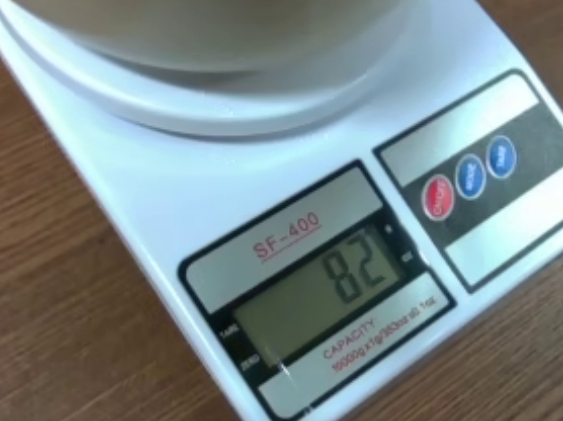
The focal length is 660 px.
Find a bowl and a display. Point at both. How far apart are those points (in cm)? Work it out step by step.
Bowl: pixel (187, 13), depth ≈ 13.9 cm
Display: pixel (349, 272), depth ≈ 20.0 cm
Offset across the image ≈ 6.5 cm
Depth offset = 20.0 − 13.9 = 6.1 cm
Total distance = √(offset across the image² + depth offset²) = √(6.5² + 6.1²) = 8.9 cm
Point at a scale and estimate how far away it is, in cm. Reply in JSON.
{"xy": [341, 195], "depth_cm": 20.5}
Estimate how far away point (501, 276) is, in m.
0.213
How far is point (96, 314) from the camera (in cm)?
20.2
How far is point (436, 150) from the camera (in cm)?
21.7
